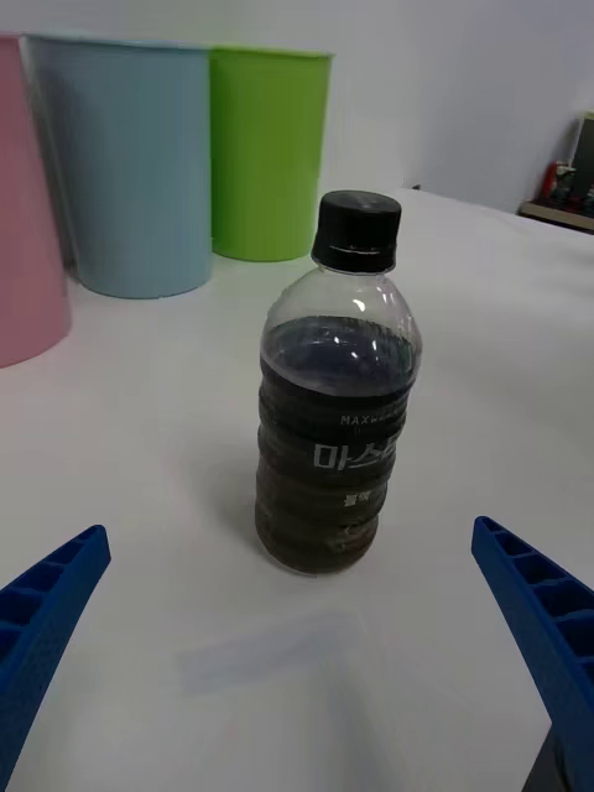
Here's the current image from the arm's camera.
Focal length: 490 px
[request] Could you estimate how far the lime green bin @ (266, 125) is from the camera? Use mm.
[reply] 522 millimetres
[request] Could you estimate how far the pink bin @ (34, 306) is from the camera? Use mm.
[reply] 392 millimetres
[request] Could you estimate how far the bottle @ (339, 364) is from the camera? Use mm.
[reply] 183 millimetres
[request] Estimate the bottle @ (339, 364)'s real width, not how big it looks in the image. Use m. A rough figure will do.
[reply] 0.06 metres
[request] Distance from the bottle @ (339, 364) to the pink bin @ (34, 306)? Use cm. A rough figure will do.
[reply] 32 centimetres
